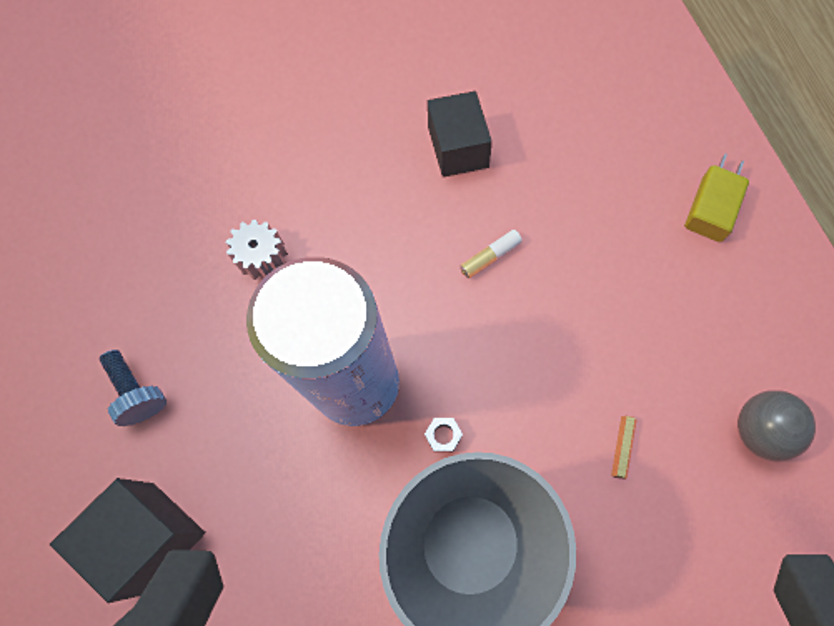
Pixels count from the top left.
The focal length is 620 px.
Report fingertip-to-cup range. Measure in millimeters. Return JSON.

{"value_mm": 258}

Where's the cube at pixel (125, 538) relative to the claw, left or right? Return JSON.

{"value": "left"}

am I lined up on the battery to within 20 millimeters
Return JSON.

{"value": false}

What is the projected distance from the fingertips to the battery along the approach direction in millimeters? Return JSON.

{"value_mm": 305}

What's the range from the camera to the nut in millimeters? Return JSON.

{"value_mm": 368}

